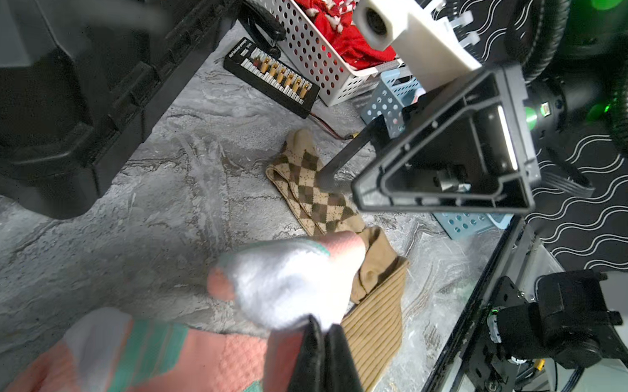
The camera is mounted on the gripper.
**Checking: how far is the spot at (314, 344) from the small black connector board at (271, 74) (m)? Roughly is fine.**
Around 0.41 m.

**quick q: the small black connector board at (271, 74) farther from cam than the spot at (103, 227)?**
Yes.

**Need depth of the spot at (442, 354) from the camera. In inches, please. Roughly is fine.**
14 in.

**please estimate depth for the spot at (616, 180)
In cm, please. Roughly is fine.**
About 46 cm.

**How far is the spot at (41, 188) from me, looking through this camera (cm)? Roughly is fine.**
The depth is 20 cm.

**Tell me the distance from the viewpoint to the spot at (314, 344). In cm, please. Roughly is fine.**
8 cm or so.

